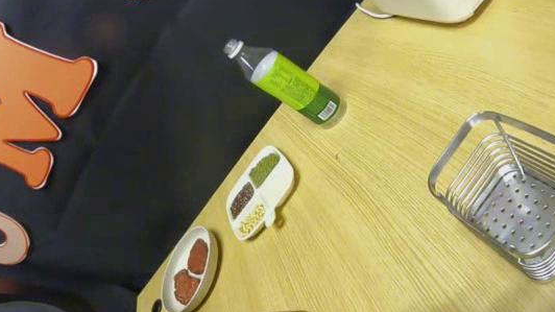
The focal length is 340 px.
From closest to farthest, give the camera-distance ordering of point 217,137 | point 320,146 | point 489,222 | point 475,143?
point 489,222 → point 475,143 → point 320,146 → point 217,137

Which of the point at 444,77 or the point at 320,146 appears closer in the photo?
the point at 444,77

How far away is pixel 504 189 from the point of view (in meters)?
0.241

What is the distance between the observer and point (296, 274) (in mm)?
421

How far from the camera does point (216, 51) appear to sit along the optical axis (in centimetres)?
65.9

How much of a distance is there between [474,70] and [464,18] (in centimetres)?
9.1

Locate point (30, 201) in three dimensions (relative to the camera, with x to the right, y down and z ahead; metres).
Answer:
(-0.589, 0.110, 0.642)

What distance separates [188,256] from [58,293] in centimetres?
35.8

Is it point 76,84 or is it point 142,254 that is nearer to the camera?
point 76,84

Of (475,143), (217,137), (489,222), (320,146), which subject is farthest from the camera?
(217,137)

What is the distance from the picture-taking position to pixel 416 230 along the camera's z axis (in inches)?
12.43

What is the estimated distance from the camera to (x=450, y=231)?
28.3 cm

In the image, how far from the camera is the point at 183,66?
25.68 inches

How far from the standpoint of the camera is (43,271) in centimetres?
71.3

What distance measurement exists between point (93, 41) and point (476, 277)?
740 mm

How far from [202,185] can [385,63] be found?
1.698 ft

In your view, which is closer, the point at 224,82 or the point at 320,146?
the point at 320,146

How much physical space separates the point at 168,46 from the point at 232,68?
143mm

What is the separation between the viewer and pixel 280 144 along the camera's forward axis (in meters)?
0.651

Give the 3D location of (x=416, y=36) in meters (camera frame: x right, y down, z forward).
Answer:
(0.223, -0.216, 0.464)

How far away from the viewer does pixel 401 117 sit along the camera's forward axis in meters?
0.419

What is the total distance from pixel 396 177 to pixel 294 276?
0.197 meters

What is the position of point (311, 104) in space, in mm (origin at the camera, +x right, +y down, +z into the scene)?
(51, -85, 487)
